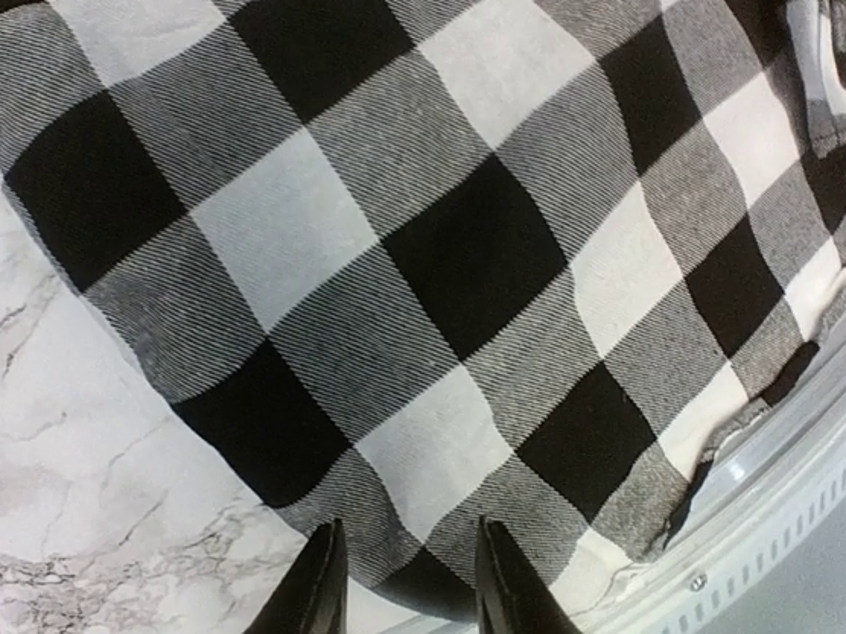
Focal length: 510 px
The checked cloth at (449, 204) relative to the end effector axis, up/down, as seen from the wrist camera?
(a) up 1.9 inches (b) down 1.9 inches
(a)
Is the gripper currently to the right of the checked cloth at (449, 204), so that it must move left?
(a) Yes (b) No
(b)
How far is the checked cloth at (449, 204) in front of your fingers, counting only the gripper's forward direction?
(a) 1.8 inches (b) 2.9 inches
(b)
